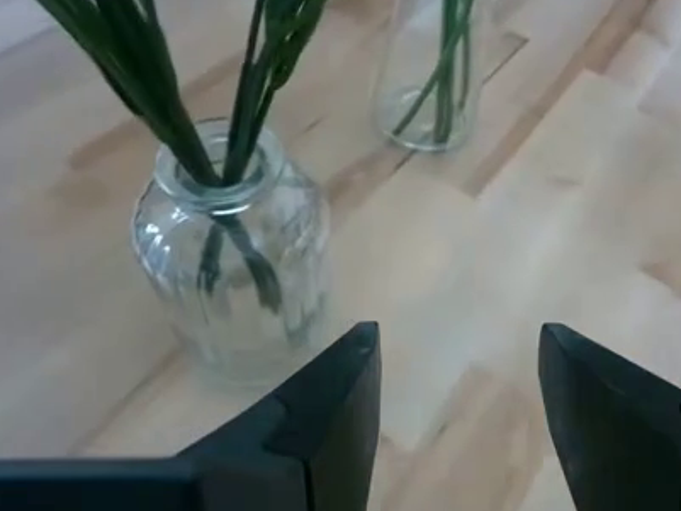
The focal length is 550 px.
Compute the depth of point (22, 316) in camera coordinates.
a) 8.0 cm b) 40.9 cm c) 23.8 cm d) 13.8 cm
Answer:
c) 23.8 cm
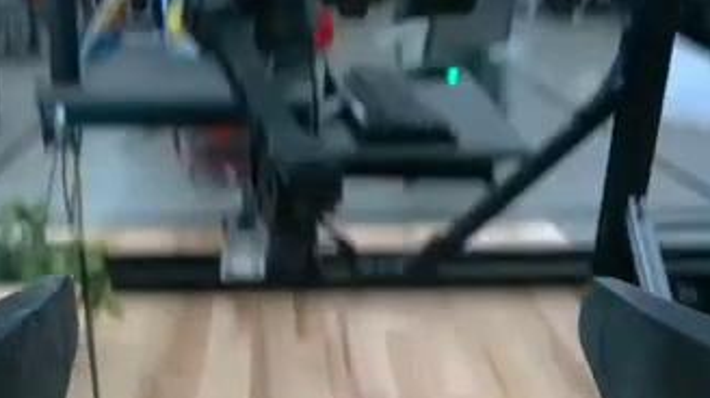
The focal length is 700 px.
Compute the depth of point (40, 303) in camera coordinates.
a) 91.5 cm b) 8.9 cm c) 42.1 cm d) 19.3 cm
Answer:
b) 8.9 cm
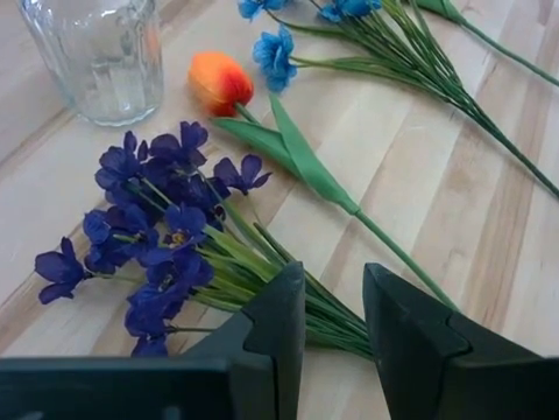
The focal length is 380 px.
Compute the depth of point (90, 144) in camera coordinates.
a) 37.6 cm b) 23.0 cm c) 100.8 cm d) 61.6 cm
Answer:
b) 23.0 cm
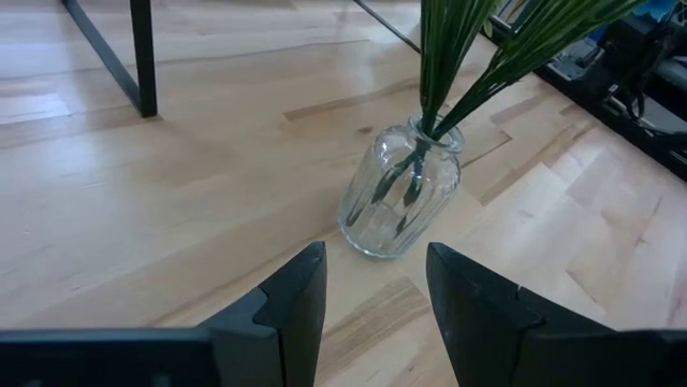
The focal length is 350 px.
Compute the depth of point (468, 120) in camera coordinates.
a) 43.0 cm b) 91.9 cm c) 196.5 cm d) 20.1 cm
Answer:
a) 43.0 cm
